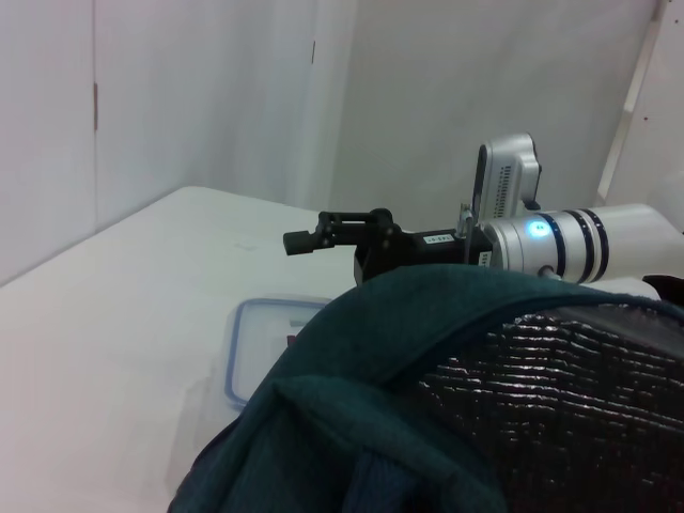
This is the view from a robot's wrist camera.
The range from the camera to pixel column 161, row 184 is 74 cm.
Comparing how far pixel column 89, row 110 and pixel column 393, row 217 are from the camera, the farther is pixel column 393, row 217.
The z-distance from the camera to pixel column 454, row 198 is 159 cm.
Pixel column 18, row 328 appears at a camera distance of 47 cm.
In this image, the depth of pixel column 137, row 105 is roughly 65 cm.
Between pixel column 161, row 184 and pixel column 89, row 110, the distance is 18 cm.
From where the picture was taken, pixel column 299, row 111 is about 121 cm away.
